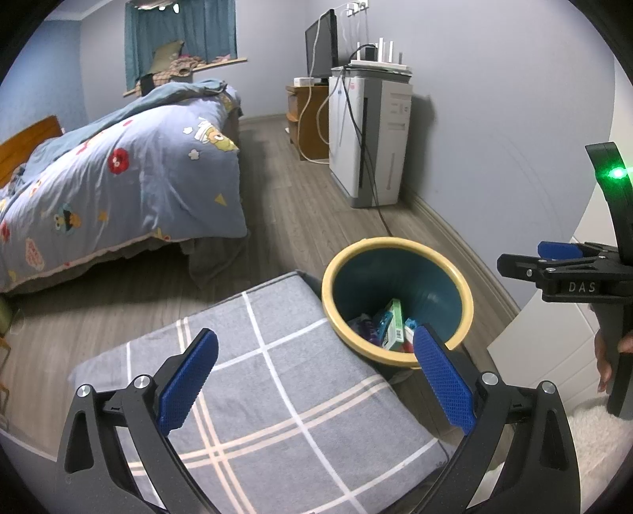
The depth of the wood floor at [293, 214] is 103 centimeters.
Of the grey checked cushion at [261, 395] and the spot at pixel [215, 137], the camera is farther from the spot at pixel [215, 137].
A string stretched from the grey checked cushion at [261, 395] to the wood floor at [293, 214] would measure 83 centimeters.
A straight line from the spot at pixel [417, 96] to the spot at pixel [397, 109] would be 15 centimeters long.
The range from the camera to the spot at pixel [476, 222] is 69 centimeters.
